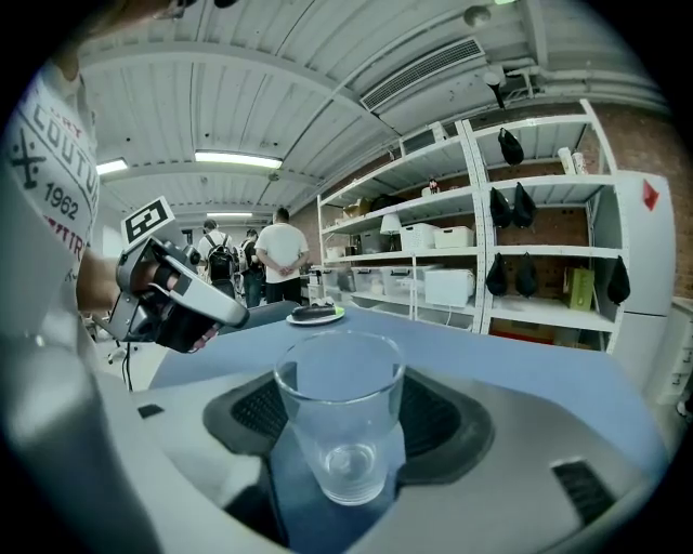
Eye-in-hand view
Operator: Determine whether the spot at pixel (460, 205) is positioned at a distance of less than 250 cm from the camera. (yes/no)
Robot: Yes.
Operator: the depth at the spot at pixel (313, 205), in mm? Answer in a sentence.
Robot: The spot at pixel (313, 205) lies at roughly 3405 mm from the camera.
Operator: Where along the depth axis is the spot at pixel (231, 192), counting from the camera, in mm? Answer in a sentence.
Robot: Relative to the camera, the spot at pixel (231, 192) sits at a depth of 2858 mm.
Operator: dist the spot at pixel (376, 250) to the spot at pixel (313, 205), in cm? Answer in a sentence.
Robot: Measured point to point, the spot at pixel (376, 250) and the spot at pixel (313, 205) are 253.1 cm apart.
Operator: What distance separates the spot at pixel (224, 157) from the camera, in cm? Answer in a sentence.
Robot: The z-distance from the camera to the spot at pixel (224, 157) is 142.5 cm.
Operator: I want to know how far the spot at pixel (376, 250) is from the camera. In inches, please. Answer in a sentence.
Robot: The distance from the camera to the spot at pixel (376, 250) is 62.2 in.
